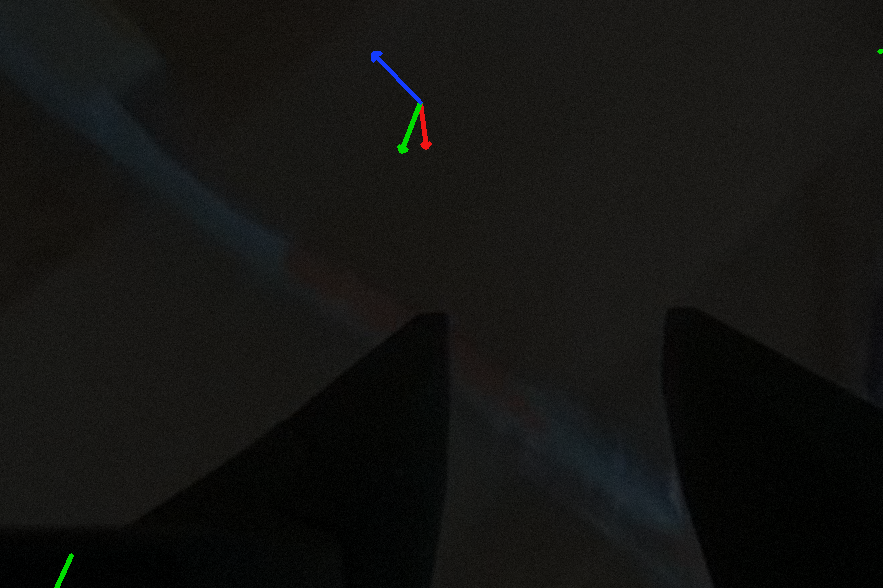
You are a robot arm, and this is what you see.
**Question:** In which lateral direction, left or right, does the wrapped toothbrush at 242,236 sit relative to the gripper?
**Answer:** Left

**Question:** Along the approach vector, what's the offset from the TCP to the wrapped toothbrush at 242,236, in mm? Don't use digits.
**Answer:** Forty-two millimetres

